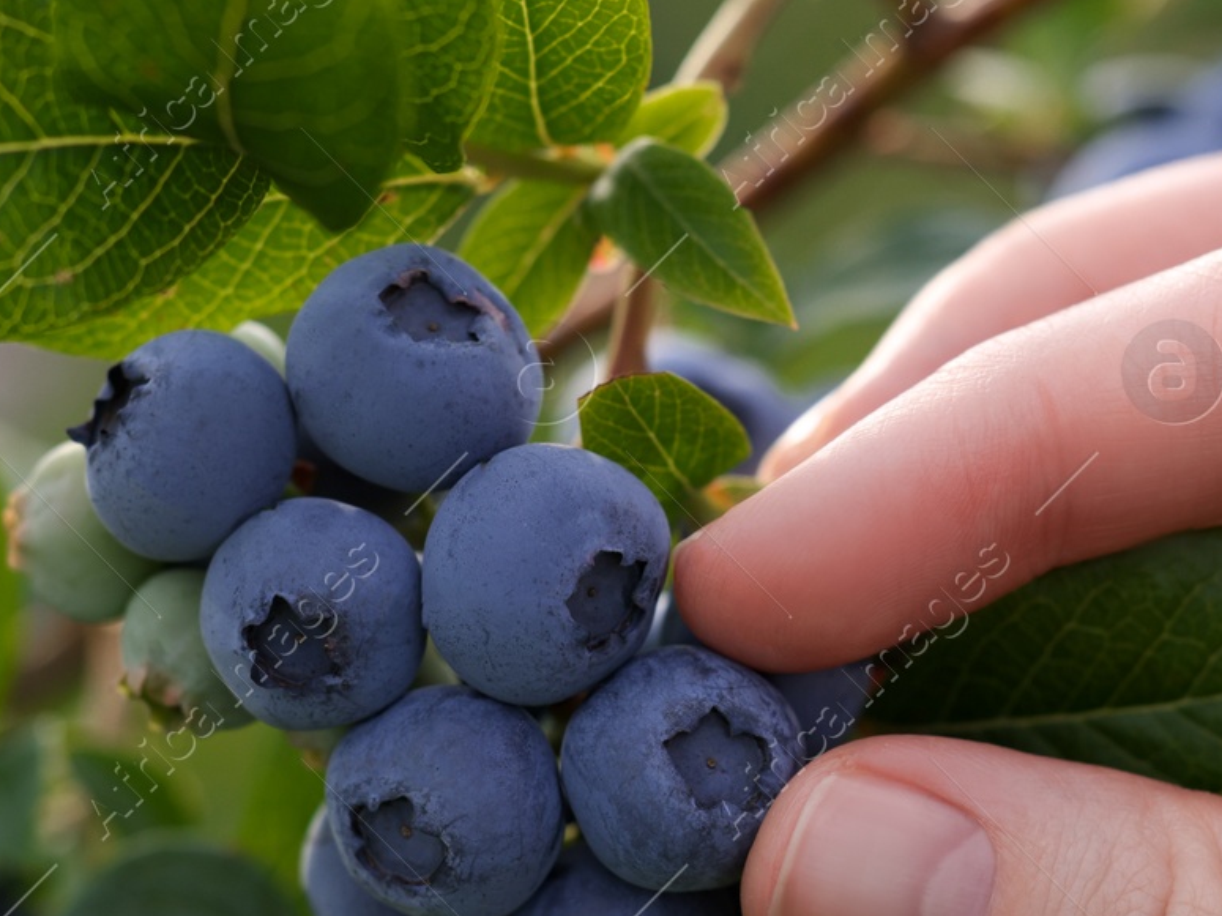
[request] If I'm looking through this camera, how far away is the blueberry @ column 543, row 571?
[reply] 13.7 centimetres
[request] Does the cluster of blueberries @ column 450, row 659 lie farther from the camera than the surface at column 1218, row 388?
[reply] no
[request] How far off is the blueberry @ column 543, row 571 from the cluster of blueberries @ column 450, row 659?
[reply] 1.0 centimetres
